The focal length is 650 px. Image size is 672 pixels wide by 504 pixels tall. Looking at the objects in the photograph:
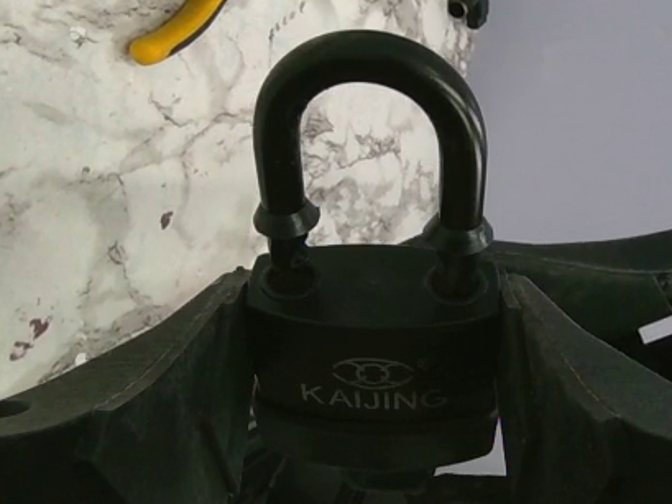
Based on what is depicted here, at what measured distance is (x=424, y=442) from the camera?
131 mm

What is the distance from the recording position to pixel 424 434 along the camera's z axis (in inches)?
5.14

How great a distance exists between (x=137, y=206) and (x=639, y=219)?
21.81 inches

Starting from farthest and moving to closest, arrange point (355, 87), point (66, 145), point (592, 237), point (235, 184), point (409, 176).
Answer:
1. point (592, 237)
2. point (409, 176)
3. point (355, 87)
4. point (235, 184)
5. point (66, 145)

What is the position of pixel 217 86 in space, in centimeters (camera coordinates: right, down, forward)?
(-6.1, -8.7, 34.0)

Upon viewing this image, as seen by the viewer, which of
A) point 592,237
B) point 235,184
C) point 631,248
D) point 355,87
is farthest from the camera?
point 592,237

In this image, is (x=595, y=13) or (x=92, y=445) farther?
(x=595, y=13)

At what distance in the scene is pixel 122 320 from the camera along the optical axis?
13.05 inches

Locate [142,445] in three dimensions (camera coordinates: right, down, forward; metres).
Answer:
(-0.024, 0.024, 0.085)

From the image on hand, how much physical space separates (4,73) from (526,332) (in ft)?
0.696

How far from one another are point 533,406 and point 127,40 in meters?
0.243

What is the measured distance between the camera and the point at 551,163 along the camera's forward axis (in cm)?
70.7

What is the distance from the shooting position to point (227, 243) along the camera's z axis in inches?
15.40

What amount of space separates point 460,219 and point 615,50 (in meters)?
0.657

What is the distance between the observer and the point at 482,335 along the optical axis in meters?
0.124

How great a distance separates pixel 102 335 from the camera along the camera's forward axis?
322 mm

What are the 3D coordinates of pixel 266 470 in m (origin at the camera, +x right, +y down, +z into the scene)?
(-0.050, 0.164, 0.506)

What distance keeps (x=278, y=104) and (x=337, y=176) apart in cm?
38.8

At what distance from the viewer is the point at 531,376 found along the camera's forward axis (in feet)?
0.335

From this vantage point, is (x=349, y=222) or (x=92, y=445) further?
(x=349, y=222)

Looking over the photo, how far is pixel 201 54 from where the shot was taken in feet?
1.055

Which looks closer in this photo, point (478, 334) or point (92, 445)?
point (92, 445)

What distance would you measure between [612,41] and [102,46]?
58.4cm
